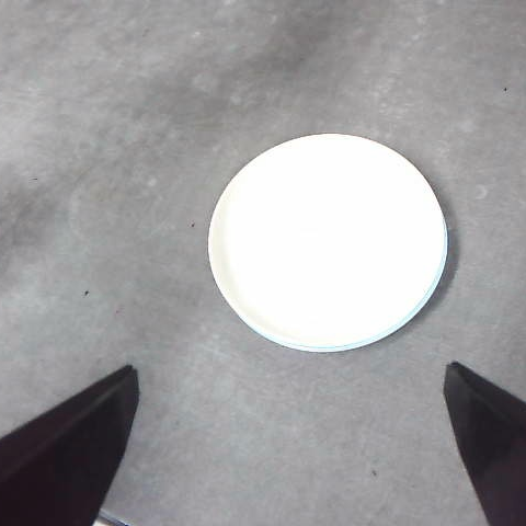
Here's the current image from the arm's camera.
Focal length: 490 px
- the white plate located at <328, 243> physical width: 202 mm.
